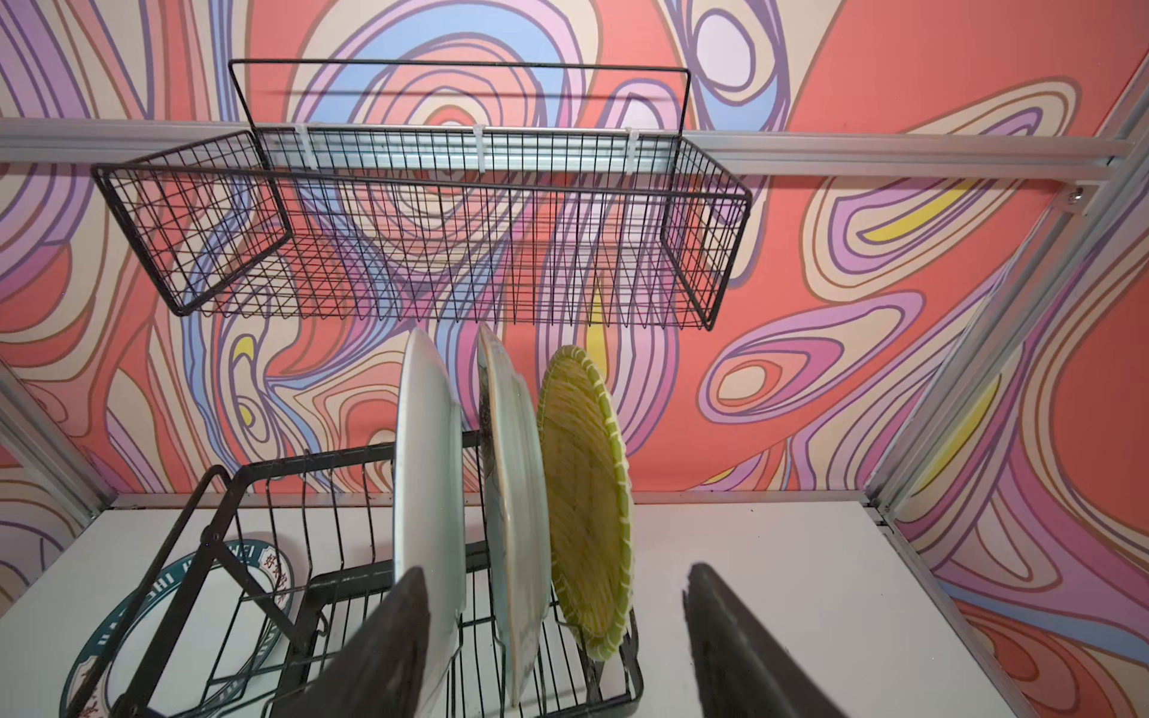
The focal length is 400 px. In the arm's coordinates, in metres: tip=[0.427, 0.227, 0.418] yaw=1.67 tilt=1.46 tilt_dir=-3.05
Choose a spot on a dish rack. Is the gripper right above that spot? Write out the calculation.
Dish rack: pixel (536, 225)
Where the gripper would land: below the picture
Offset right in the picture ~ -0.010 m
Offset up in the picture ~ 0.384 m
Picture right, in the arm's axes = (cos(yaw), sin(yaw)) = (cos(1.67), sin(1.67)) = (-0.099, 0.995)
Picture up, in the arm's axes = (-sin(yaw), cos(yaw)) = (-0.995, -0.099)
Move = offset right * picture right + offset up * picture up = -0.010 * (-0.099, 0.995) + 0.384 * (-0.995, -0.099) = (-0.381, -0.048) m
Target = tip + move = (0.427, 0.227) + (-0.381, -0.048) = (0.046, 0.179) m
Distance to move = sqrt((-0.381)**2 + (-0.048)**2) = 0.384 m
Lined up (within 0.02 m)? 0.384 >= 0.02, so no
